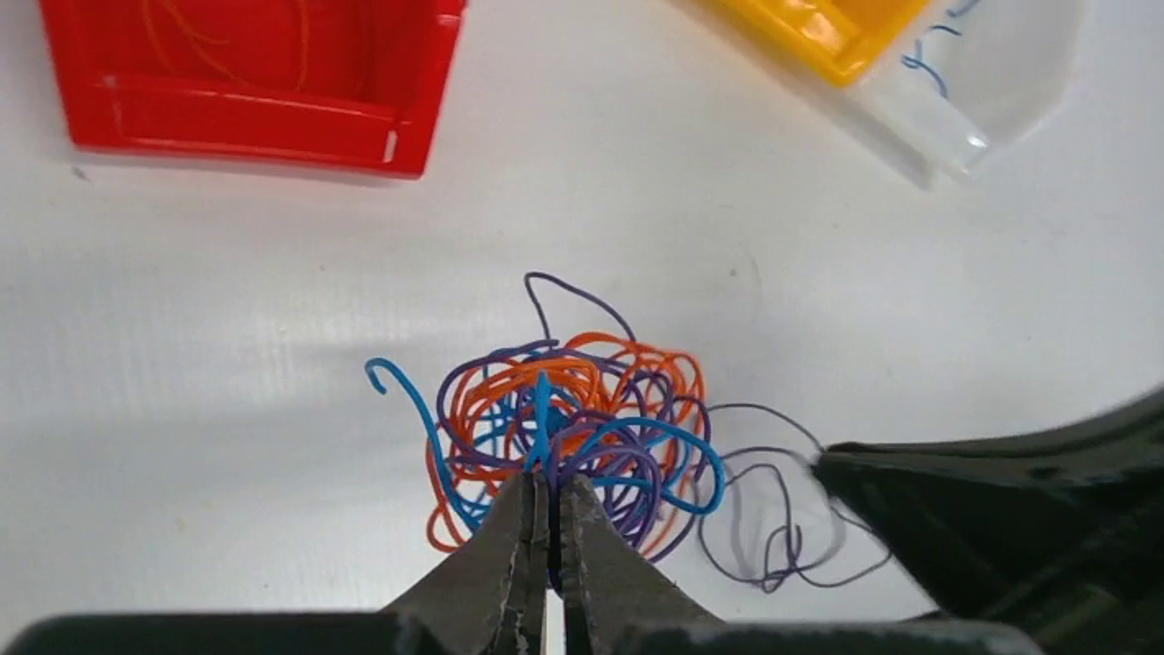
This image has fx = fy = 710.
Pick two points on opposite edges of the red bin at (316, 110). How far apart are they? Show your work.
Real size ~ 12.0 cm
Opposite edges: (59, 88), (444, 88)
Apparent size = 444 - 59 = 385 px
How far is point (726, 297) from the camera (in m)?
0.393
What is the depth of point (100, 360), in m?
0.266
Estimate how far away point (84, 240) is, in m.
0.262
